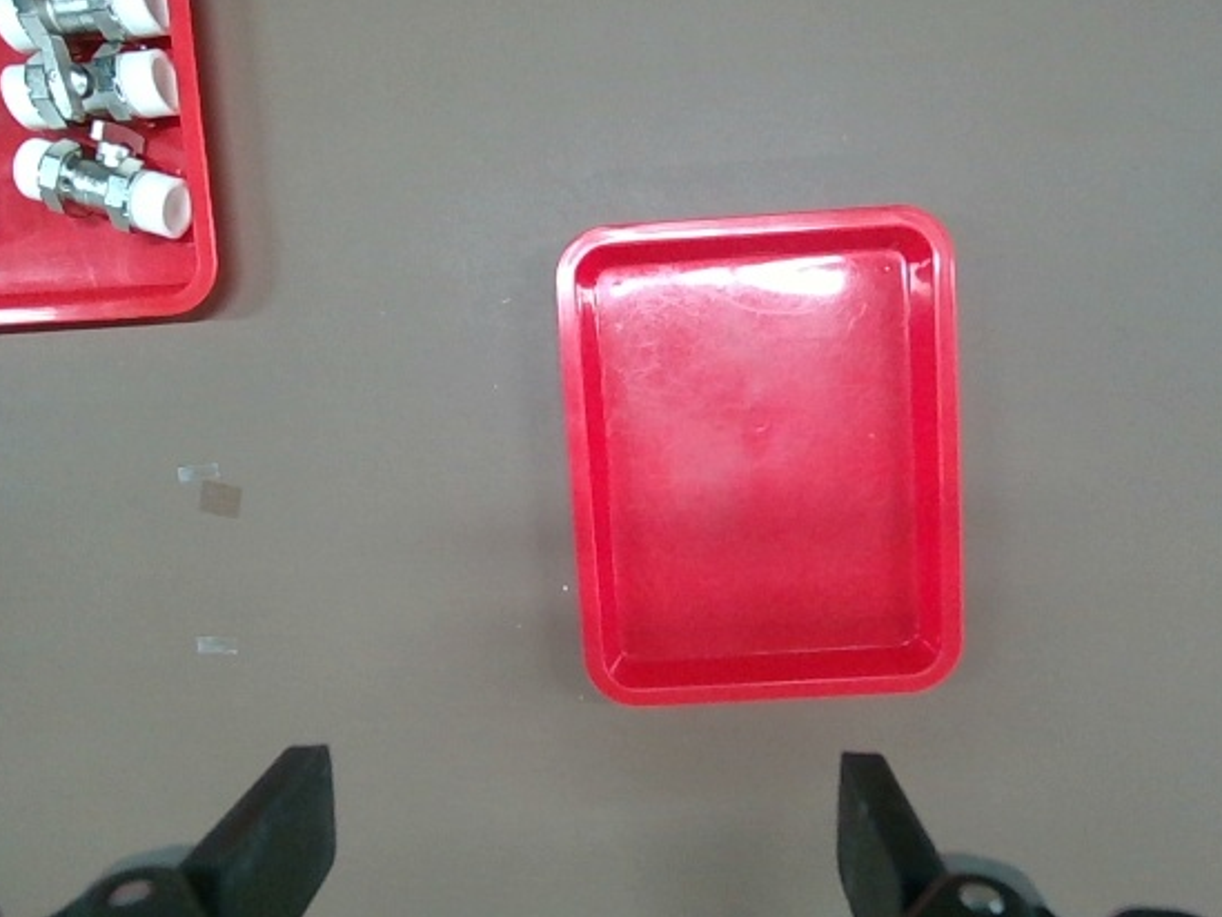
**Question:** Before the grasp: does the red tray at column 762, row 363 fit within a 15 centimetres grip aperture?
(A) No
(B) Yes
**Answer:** A

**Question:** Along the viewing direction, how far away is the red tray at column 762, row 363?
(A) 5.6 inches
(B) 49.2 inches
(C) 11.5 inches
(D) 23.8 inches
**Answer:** D

